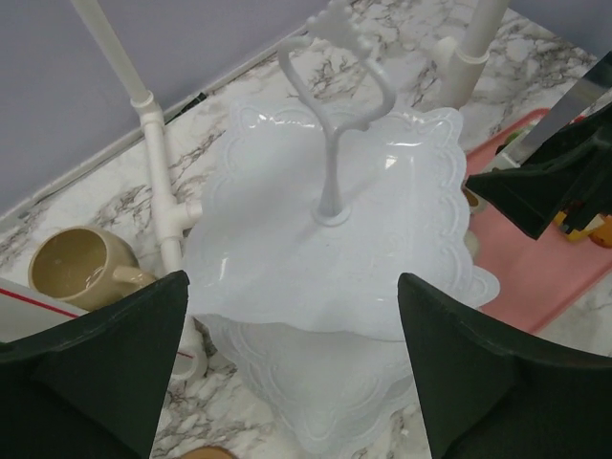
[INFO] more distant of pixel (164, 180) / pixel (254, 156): Pixel (164, 180).
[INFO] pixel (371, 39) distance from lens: 63 centimetres.
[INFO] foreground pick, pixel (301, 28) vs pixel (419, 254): Pixel (419, 254).
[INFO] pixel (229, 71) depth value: 62 centimetres.
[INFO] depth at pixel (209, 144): 56 centimetres.
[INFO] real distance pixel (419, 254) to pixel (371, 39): 56 centimetres.
